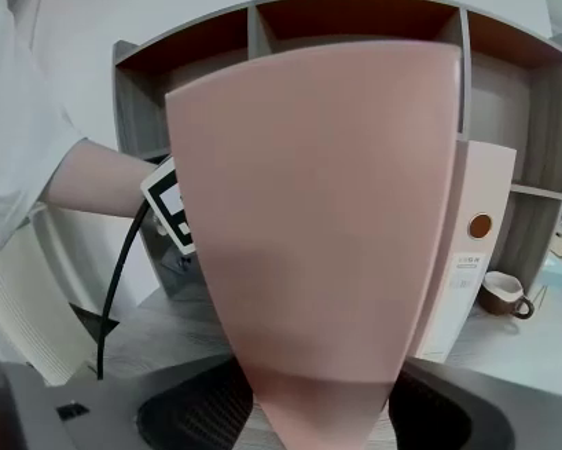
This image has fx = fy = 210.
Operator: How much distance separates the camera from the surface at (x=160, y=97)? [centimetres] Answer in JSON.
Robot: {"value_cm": 45.7}
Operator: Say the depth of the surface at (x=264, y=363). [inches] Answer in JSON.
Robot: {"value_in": 2.5}
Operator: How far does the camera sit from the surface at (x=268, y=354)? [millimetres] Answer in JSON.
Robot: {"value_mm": 60}
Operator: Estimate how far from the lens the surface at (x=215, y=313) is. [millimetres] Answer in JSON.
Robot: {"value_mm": 431}
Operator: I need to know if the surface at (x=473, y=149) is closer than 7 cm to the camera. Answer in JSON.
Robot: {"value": false}
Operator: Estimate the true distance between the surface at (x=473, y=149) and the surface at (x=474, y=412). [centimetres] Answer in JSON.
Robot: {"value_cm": 20.4}
